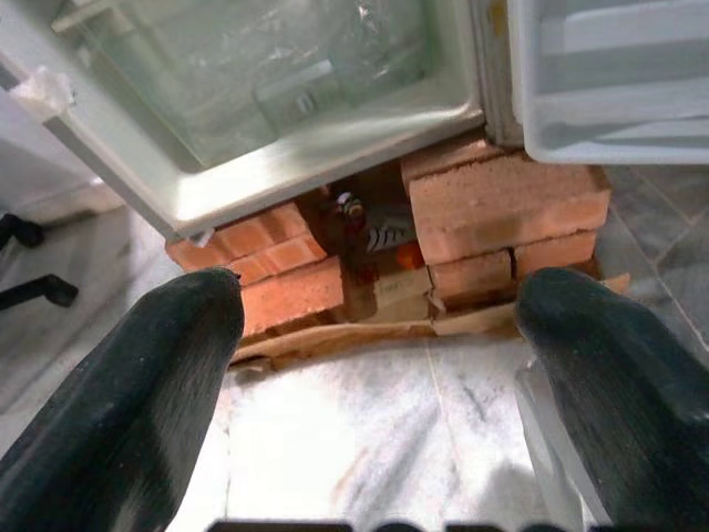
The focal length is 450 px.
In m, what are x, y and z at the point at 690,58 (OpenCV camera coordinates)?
(0.214, -0.134, 0.289)

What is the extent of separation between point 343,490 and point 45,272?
2.901 ft

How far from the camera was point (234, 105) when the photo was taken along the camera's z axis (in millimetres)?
561

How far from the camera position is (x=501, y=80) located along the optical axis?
42.6 cm

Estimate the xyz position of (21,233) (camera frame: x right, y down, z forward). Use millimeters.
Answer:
(-819, -82, 1092)

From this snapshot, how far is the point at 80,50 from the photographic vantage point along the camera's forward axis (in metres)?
0.47

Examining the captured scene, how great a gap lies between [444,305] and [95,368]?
0.57 meters

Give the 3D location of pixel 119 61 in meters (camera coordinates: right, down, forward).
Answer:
(-0.261, -0.225, 0.490)

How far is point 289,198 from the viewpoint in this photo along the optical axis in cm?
59.7

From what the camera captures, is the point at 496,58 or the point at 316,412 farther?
the point at 316,412

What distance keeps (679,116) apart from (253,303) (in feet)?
1.85

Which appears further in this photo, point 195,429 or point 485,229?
point 485,229

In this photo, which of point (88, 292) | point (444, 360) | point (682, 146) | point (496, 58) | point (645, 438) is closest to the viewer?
point (645, 438)

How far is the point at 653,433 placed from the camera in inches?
2.40

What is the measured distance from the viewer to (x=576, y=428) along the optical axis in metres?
0.08

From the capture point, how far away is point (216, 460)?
2.116ft

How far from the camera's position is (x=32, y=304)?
3.204ft

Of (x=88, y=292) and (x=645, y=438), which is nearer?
(x=645, y=438)

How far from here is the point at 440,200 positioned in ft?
1.71

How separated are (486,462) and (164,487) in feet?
1.76

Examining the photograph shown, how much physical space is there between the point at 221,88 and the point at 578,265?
19.19 inches

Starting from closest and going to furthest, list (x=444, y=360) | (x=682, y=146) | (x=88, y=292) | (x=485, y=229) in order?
1. (x=682, y=146)
2. (x=485, y=229)
3. (x=444, y=360)
4. (x=88, y=292)

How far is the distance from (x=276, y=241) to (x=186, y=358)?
0.59 metres
